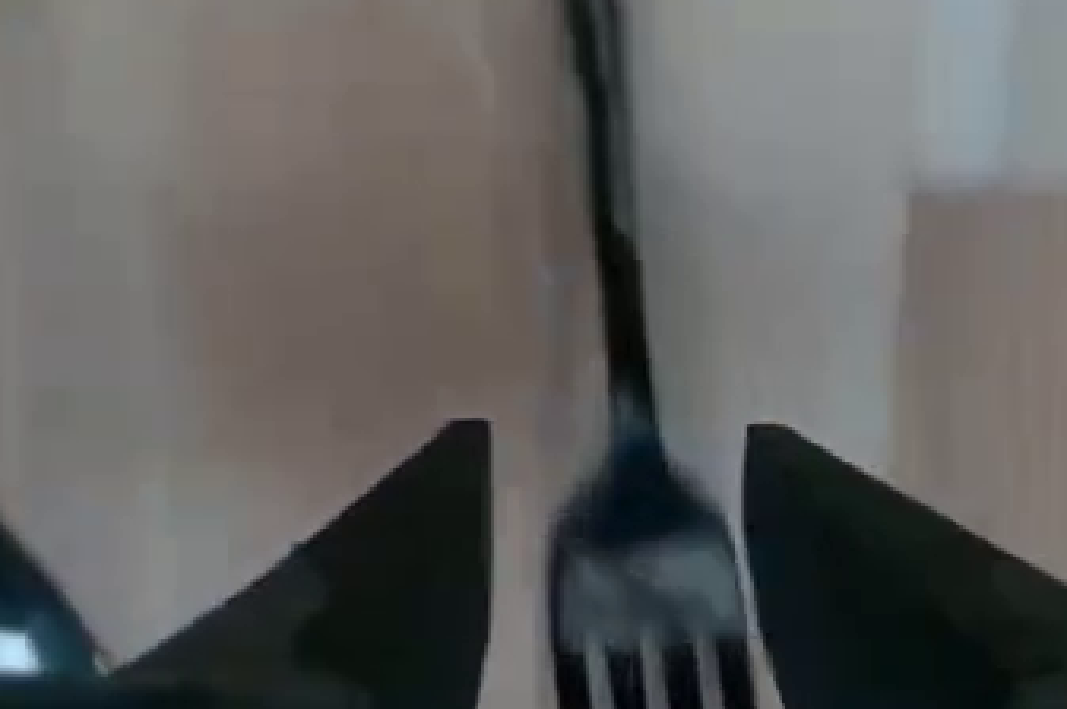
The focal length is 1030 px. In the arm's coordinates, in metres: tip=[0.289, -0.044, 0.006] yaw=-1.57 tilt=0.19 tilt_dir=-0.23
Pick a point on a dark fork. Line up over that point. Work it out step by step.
Dark fork: at (609, 517)
Spot straight below the gripper: (607, 419)
Error right in the image ≈ 0.000 m
Error up in the image ≈ -0.013 m
Image right, in the arm's axes = (cos(yaw), sin(yaw)) = (cos(-1.57), sin(-1.57)) = (0.001, -1.000)
Image up, in the arm's axes = (-sin(yaw), cos(yaw)) = (1.000, 0.001)
Move = error right × image right + error up × image up = 0.000 × (0.001, -1.000) + (-0.013) × (1.000, 0.001) = (-0.013, 0.000) m
New position = tip + move = (0.289, -0.044) + (-0.013, 0.000) = (0.276, -0.044) m
Distance to move = √((-0.013)² + 0.000²) = 0.013 m
Already lined up (within 0.02 m)? 0.013 < 0.02, so yes
